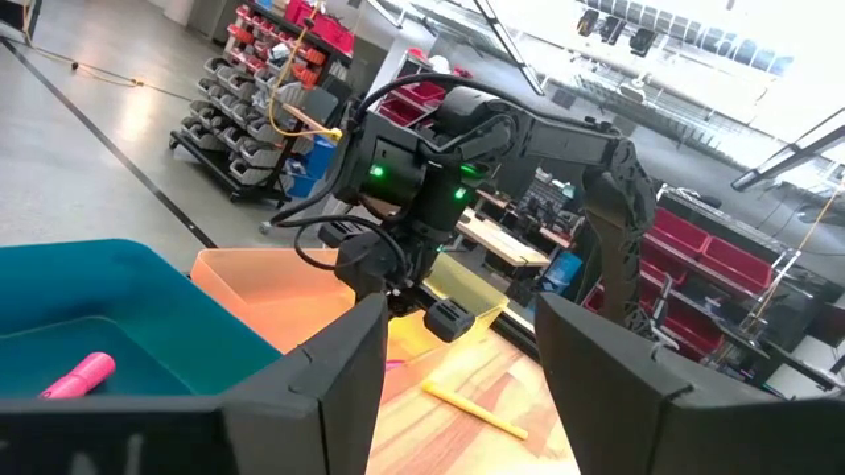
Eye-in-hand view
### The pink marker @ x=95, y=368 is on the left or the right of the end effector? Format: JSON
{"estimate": "left"}

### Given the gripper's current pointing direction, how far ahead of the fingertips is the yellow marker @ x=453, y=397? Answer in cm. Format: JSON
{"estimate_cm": 29.9}

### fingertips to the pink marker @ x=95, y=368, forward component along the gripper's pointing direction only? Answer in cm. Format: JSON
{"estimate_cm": 12.5}

